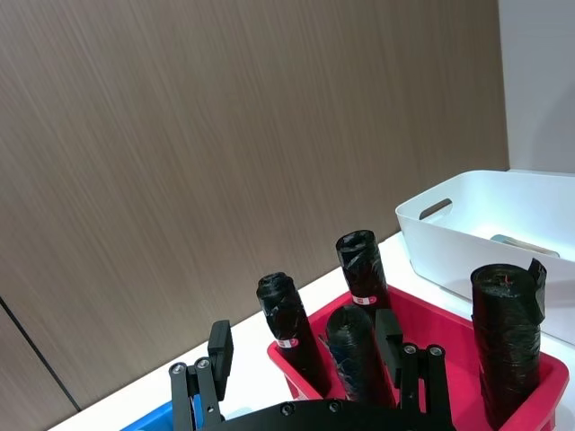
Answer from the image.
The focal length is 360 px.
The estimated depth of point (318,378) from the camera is 15.7 inches.
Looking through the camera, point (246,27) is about 20.7 inches away.
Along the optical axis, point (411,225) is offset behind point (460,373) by 5.4 inches.
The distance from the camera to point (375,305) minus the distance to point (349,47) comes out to -7.5 inches.
